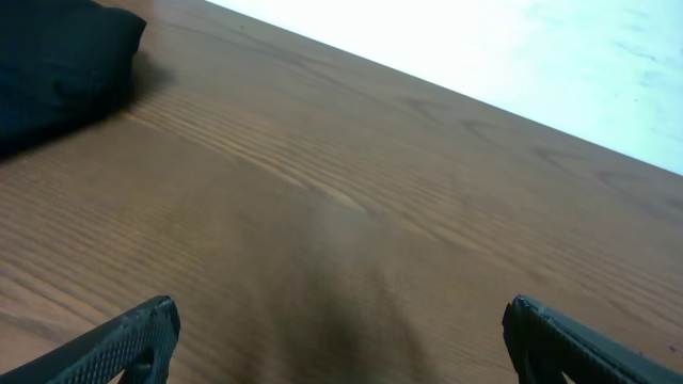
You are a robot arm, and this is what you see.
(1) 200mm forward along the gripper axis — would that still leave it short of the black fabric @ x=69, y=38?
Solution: Yes
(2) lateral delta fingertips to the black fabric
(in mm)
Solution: left: 234
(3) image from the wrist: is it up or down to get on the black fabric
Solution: up
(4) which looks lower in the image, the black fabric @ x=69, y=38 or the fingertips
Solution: The fingertips
